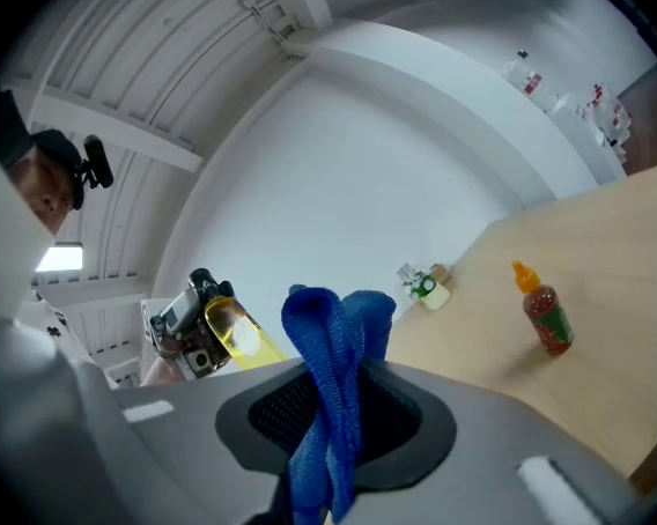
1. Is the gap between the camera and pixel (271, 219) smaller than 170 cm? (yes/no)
yes
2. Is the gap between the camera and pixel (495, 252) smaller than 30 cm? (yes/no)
no
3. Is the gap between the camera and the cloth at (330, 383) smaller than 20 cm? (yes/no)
yes
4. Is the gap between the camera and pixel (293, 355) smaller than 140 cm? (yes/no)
yes
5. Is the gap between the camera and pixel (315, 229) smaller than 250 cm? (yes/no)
yes
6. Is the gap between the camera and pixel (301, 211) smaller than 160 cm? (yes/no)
yes
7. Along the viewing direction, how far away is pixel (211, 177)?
130.0 cm
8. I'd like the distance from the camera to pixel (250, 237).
116.8 cm
